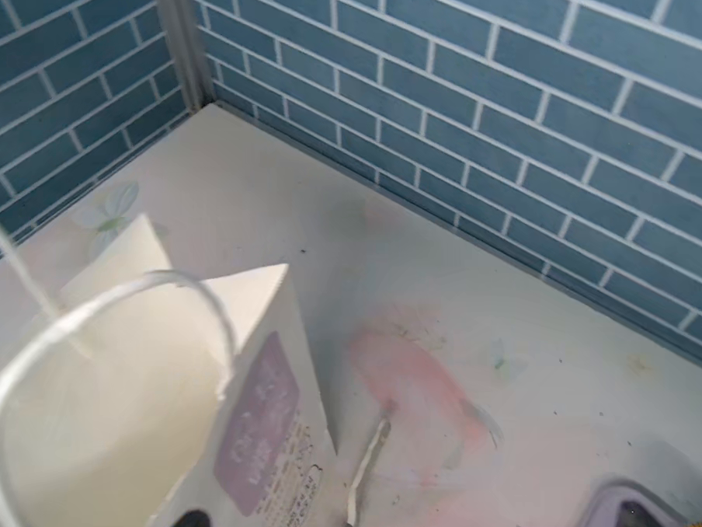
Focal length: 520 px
Operator: Point x=261, y=119 vs point x=592, y=411: how much deeper into the scene is the first?
A: 8in B: 5in C: 4in D: 11in
Robot: D
Operator: Any idea how far point x=592, y=411 is from point x=541, y=321?
A: 4in B: 11in C: 7in
Robot: A
Operator: Which is the far one, point x=388, y=182 or point x=498, y=437?
A: point x=388, y=182 B: point x=498, y=437
Robot: A
Operator: Is point x=116, y=200 nearer than 10in to the camera or not?
A: No B: Yes
Robot: A
